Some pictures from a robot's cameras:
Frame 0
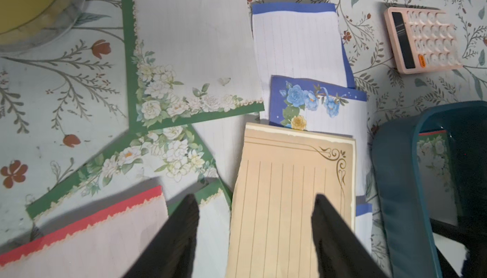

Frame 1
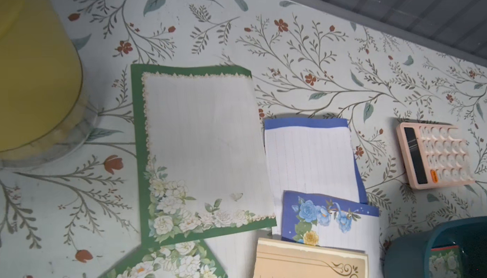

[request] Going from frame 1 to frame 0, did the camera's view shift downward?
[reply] Yes.
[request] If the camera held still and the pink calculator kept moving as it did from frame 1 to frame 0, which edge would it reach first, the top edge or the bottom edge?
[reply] The top edge.
